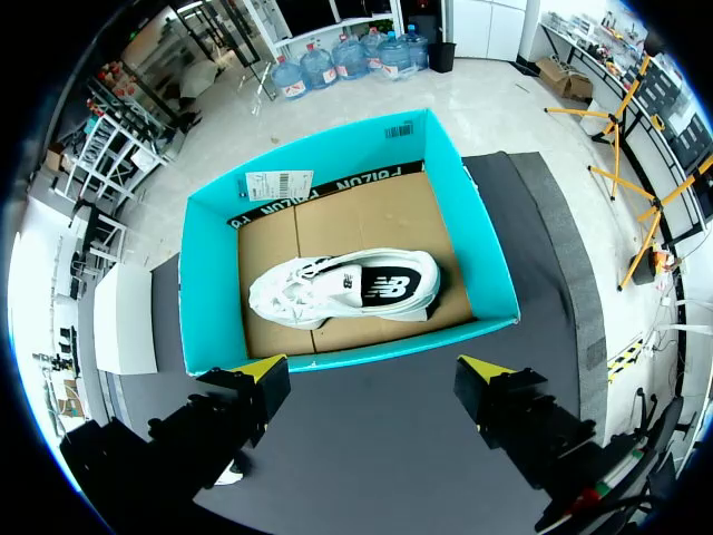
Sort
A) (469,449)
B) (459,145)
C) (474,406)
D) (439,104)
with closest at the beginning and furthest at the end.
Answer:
(474,406)
(469,449)
(459,145)
(439,104)

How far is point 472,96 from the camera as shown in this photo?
1.380 metres

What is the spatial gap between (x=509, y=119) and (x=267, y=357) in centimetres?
203.4

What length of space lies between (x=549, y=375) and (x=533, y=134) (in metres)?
1.794

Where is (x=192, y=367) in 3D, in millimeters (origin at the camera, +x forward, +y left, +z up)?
(231, 248, -127)

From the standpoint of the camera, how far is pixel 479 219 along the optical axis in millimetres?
223

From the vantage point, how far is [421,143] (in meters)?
0.316

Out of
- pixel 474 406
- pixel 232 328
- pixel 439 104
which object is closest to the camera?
pixel 474 406

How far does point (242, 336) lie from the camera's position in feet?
1.208

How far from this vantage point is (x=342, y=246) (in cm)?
38.5

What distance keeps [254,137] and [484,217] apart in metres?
2.159

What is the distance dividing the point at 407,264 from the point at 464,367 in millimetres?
218

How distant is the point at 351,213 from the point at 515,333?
0.341 meters

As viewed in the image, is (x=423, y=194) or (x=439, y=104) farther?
(x=439, y=104)

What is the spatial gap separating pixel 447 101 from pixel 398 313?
1862mm

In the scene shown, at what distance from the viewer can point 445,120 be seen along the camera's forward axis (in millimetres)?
1346

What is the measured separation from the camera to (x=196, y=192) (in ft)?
0.937

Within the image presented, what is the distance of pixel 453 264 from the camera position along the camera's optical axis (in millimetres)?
348

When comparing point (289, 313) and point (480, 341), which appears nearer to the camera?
point (289, 313)

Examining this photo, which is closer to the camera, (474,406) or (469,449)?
(474,406)

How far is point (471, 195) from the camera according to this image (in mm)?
226

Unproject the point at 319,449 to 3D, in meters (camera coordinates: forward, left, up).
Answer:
(0.319, 0.095, -0.307)

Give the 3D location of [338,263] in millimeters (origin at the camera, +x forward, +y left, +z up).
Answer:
(300, 45, 14)
